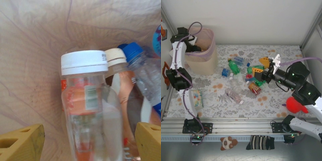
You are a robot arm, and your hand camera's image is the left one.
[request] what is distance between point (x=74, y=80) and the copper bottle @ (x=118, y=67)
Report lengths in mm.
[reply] about 49 mm
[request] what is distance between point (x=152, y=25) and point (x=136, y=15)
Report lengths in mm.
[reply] about 36 mm
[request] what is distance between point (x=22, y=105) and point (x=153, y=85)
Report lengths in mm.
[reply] about 127 mm
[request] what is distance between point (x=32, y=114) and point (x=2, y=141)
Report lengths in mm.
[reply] about 66 mm
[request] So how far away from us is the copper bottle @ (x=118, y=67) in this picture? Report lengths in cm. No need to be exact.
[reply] about 13 cm
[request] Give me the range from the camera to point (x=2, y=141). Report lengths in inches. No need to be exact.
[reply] about 3 in
